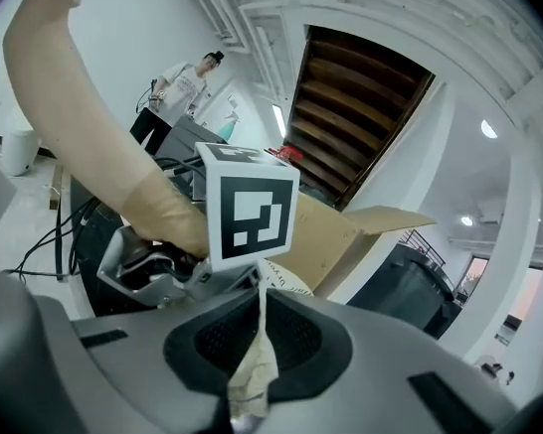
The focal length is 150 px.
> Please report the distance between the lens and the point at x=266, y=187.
Roughly 10.7 cm
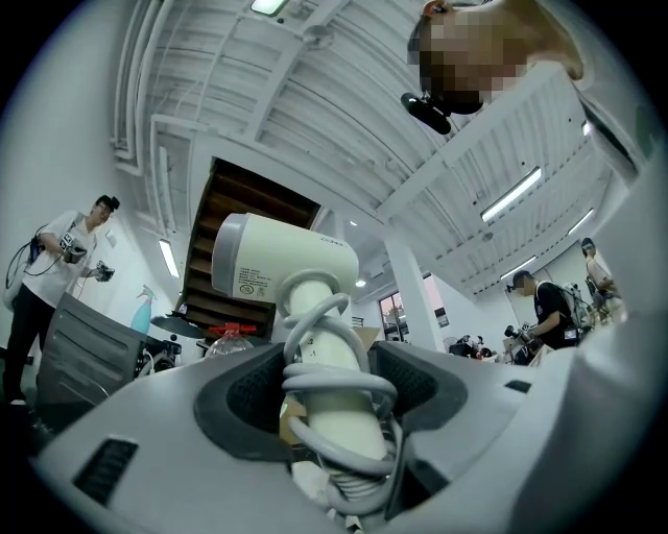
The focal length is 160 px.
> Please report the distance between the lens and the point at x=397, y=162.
Roughly 148.1 cm
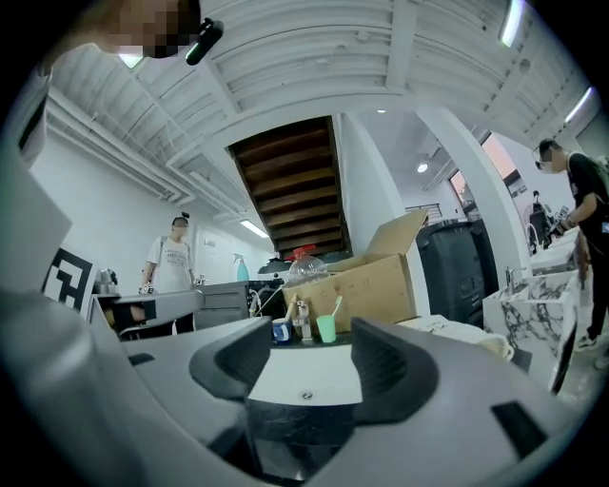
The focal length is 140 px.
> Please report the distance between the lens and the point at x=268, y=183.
Roughly 188.3 cm
